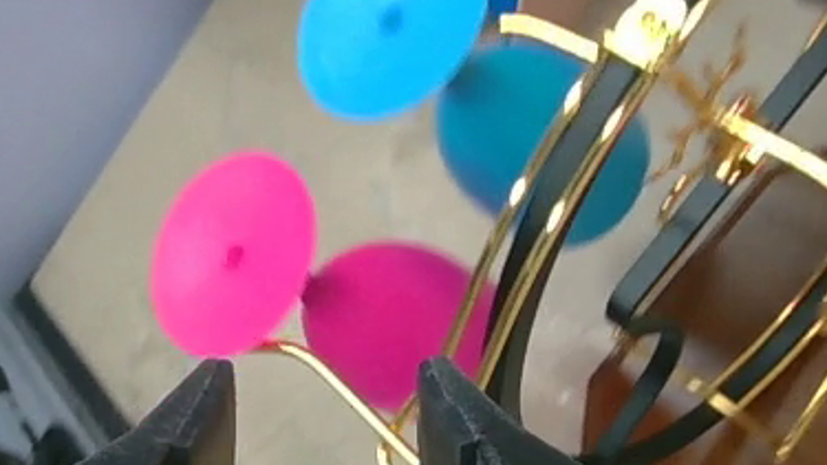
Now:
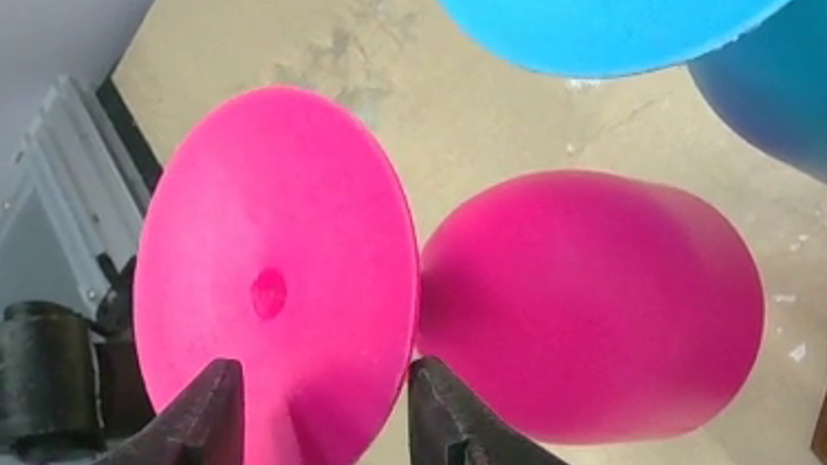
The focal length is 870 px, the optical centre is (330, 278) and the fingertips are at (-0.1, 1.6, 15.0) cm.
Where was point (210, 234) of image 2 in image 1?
[197, 236]
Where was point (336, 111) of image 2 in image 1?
[279, 165]
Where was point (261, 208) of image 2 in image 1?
[229, 220]
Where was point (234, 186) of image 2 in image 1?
[213, 211]
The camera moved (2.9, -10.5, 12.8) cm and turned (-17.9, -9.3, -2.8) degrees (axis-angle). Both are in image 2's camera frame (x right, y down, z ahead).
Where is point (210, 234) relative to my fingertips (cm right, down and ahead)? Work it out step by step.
Match in image 1: (197, 236)
Lens distortion: small
Without the rotation = (197, 236) rotated by (17.9, 9.3, 2.8) degrees = (346, -52)
Parallax in y = -52 - 234 = -286 px
Pixels from centre = -52 - 278 = -330 px
Depth = (focal length × move down - pixels from centre × move ahead) / parallax = (870 × (-10.5) - (-330) × 12.8) / (-286) = (-9135 - (-4224)) / (-286) = -4911 / (-286) = 17.2 cm
Right of the camera = (x - centre x) × depth / focal length = (210 - 330) × 17.2 / 870 = -2.4 cm
Down from the camera = (y - centre y) × depth / focal length = (234 - 278) × 17.2 / 870 = -0.9 cm
Offset = (right, down, depth) - fingertips = (-2.4, -0.9, 17.2) - (-0.1, 1.6, 15.0) = (-2.3, -2.5, 2.2) cm
Would closing now pinch that exact spot? no
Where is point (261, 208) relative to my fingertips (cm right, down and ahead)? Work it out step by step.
Match in image 1: (229, 220)
Lens distortion: small
Without the rotation = (229, 220) rotated by (17.9, 9.3, 2.8) degrees = (380, -70)
Parallax in y = -70 - 208 = -278 px
Pixels from centre = -70 - 278 = -348 px
Depth = (focal length × move down - pixels from centre × move ahead) / parallax = (870 × (-10.5) - (-348) × 12.8) / (-278) = (-9135 - (-4454.4)) / (-278) = -4680.6 / (-278) = 16.8 cm
Right of the camera = (x - centre x) × depth / focal length = (261 - 330) × 16.8 / 870 = -1.3 cm
Down from the camera = (y - centre y) × depth / focal length = (208 - 278) × 16.8 / 870 = -1.4 cm
Offset = (right, down, depth) - fingertips = (-1.3, -1.4, 16.8) - (-0.1, 1.6, 15.0) = (-1.2, -3.0, 1.8) cm
Would closing now pinch that exact spot? no
